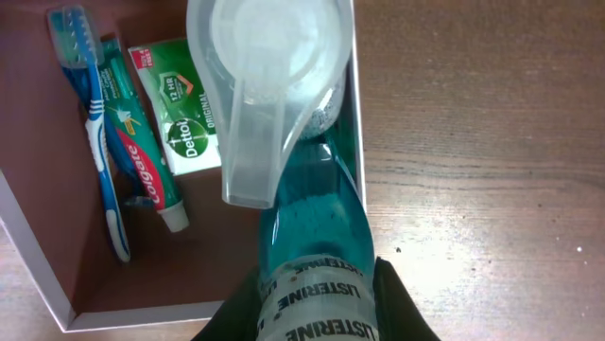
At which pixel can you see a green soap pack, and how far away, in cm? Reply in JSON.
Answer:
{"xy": [184, 123], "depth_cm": 20.6}

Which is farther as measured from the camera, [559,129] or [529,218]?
[529,218]

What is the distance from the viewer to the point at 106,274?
238 mm

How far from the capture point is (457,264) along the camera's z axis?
11.35 inches

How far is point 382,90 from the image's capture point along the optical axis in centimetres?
23.0

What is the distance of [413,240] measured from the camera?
0.278 meters

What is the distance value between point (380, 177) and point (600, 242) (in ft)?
0.726

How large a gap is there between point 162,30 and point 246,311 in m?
0.210

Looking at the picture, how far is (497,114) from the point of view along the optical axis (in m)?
0.238

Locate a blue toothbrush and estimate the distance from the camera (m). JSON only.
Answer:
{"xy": [95, 123], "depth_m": 0.216}

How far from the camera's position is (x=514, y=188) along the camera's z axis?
261mm

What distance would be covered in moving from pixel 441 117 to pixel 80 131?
27.3 cm

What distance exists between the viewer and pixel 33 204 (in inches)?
7.31

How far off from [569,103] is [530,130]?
0.107 feet

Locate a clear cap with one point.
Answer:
(269, 85)

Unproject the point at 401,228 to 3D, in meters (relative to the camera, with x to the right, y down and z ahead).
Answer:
(0.090, 0.053, 0.273)

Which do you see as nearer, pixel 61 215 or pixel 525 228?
pixel 61 215

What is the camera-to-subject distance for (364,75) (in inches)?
8.92

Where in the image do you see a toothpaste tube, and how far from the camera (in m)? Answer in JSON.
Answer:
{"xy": [142, 162], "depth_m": 0.229}

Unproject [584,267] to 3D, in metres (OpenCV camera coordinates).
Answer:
(0.273, 0.094, 0.291)
